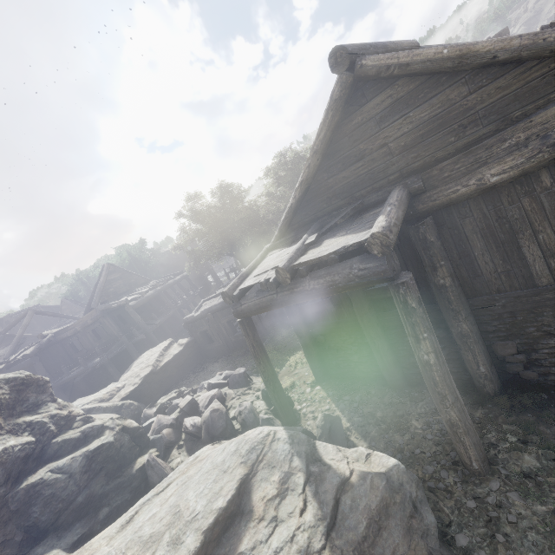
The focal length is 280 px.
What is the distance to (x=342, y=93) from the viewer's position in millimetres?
5551

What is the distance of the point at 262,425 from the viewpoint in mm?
7926

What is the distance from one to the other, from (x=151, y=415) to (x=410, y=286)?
1116 cm

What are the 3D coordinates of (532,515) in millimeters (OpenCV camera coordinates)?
(3830, 3582, 4176)

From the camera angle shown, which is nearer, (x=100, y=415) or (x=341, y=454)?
(x=341, y=454)

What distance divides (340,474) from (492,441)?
122 inches

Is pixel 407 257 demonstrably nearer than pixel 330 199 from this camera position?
Yes

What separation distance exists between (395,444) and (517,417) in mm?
2458

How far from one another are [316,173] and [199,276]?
40.1 meters

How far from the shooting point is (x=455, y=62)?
4.56 metres

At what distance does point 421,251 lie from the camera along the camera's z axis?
5961mm

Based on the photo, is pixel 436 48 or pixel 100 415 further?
pixel 100 415

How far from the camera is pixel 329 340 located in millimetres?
8945

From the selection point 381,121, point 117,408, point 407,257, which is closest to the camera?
point 381,121

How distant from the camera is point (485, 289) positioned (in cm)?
578

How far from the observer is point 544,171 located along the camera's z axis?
15.1ft

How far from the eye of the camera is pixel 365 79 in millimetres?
5340

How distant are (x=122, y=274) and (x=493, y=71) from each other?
27346 mm

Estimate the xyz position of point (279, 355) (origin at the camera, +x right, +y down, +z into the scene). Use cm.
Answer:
(10, 366, 1309)

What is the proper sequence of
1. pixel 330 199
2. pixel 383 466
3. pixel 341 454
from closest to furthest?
pixel 383 466
pixel 341 454
pixel 330 199

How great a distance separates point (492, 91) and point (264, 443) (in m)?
7.48

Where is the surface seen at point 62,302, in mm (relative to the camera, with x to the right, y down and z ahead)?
(-35022, 4033, 45281)

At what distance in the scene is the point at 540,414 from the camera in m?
5.36
